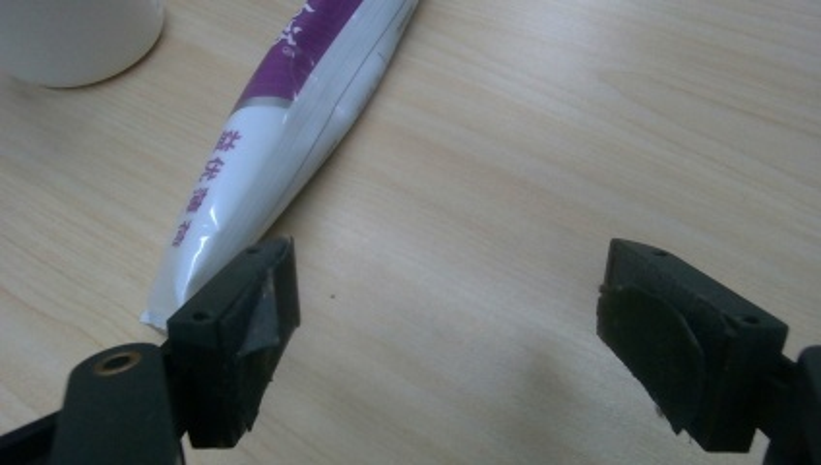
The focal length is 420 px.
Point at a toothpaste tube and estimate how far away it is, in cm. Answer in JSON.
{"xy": [320, 70], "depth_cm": 14.6}
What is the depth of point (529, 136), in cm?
16.2
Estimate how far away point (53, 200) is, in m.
0.152
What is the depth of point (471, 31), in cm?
18.8
